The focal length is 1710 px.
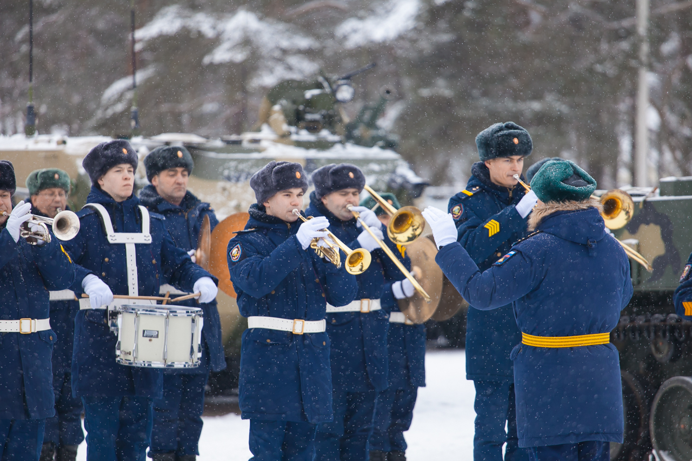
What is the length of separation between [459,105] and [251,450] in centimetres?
3832

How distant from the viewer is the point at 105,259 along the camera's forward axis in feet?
31.4

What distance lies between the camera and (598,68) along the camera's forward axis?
44.5 meters

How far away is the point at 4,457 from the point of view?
29.5ft

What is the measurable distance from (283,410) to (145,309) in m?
1.06

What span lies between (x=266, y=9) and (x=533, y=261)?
142ft

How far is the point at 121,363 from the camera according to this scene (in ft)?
29.7

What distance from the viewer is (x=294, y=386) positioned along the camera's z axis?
8.52m

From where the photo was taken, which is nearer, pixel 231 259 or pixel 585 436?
pixel 585 436

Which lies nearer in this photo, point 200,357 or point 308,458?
point 308,458

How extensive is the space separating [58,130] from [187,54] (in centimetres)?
614

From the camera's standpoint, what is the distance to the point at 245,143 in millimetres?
18562

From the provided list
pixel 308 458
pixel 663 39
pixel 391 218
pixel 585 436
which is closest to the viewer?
pixel 585 436

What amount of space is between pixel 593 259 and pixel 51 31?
43429mm

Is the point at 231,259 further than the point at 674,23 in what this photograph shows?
No

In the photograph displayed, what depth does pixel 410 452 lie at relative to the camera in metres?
13.3

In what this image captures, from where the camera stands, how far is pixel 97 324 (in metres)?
9.34

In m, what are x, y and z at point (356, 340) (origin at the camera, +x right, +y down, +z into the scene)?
(0.06, 0.68, 10.61)

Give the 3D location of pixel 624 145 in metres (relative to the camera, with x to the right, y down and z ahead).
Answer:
(9.00, -2.75, 55.50)

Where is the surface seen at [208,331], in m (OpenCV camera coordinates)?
(-0.93, 0.68, 11.66)

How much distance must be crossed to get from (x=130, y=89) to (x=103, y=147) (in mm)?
36644

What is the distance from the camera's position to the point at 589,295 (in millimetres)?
7324

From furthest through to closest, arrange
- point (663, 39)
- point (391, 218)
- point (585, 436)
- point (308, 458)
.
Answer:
point (663, 39) > point (391, 218) > point (308, 458) > point (585, 436)
